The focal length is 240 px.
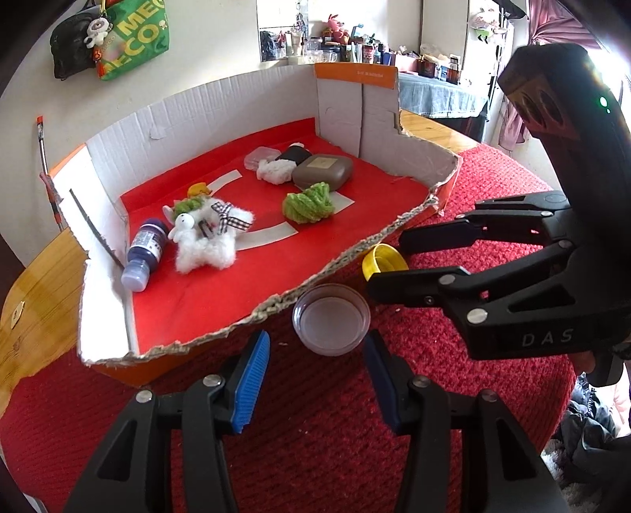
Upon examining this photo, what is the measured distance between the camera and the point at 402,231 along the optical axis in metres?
0.164

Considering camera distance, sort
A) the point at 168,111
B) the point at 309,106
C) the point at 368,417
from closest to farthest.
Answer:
the point at 368,417, the point at 168,111, the point at 309,106

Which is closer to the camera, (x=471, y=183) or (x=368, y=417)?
(x=368, y=417)

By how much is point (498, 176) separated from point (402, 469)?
358 mm

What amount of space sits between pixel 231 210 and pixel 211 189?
0.089 metres

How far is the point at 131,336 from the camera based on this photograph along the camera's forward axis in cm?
12.3

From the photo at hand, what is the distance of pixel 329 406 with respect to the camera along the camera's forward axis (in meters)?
0.107

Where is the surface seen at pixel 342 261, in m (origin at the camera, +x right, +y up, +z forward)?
(0.011, 0.005, 0.102)

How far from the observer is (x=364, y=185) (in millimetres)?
208

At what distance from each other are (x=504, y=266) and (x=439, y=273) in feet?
0.100

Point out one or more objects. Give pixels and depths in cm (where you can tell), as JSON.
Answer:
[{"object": "cardboard box", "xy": [221, 118], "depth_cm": 21.2}, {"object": "blue bottle", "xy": [144, 255], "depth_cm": 14.4}, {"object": "white plush toy", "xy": [209, 241], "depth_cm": 15.3}, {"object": "clear shallow dish", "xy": [331, 326]}]

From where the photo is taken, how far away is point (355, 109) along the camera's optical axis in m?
0.215

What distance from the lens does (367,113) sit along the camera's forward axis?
207mm

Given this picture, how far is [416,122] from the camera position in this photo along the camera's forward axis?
0.383 metres

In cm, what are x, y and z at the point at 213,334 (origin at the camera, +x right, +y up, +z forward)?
(-4.0, -2.3, 8.5)

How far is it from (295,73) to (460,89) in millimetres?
1296

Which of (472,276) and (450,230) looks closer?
(472,276)

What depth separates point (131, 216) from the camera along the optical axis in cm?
20.5
